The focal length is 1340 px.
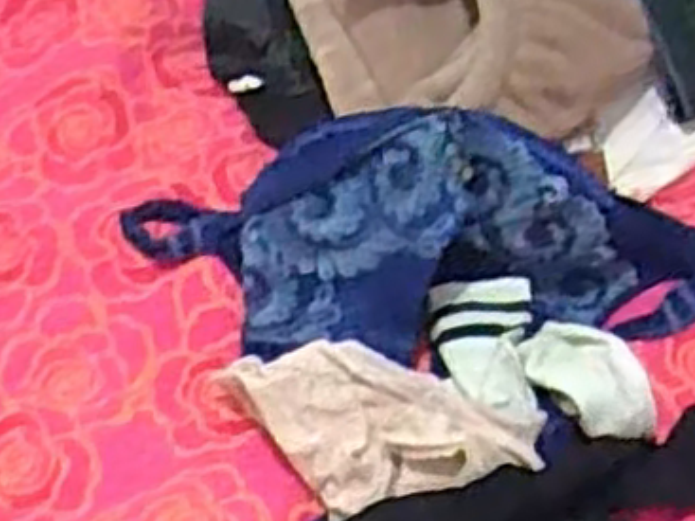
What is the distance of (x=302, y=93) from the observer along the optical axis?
1.00 meters

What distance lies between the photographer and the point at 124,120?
1.00 meters

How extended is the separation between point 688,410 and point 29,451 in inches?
15.89

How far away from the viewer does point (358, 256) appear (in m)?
0.83

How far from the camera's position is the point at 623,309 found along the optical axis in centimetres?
90.7

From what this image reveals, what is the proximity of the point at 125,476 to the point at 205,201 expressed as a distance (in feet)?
0.69

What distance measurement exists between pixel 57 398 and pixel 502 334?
28.5 centimetres

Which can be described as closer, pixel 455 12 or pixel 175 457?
pixel 175 457

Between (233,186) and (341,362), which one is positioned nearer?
(341,362)

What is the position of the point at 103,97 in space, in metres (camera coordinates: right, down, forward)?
(-0.185, -0.124, 1.009)

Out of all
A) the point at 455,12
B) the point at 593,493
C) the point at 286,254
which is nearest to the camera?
the point at 593,493

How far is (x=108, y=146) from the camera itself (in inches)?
38.73

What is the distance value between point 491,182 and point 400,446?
18.4 cm

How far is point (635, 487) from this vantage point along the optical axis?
2.516 ft

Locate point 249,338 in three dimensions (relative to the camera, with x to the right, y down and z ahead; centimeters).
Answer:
(-6.4, 5.0, 87.1)

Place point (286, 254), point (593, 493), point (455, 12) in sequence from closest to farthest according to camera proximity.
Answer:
point (593, 493), point (286, 254), point (455, 12)

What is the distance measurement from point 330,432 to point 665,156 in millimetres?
348

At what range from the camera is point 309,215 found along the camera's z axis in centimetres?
84.3

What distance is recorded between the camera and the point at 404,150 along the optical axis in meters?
0.82

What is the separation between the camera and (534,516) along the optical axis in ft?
2.47

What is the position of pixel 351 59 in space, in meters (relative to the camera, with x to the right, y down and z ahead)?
(0.003, -0.149, 0.990)

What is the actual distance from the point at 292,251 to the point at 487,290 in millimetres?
137
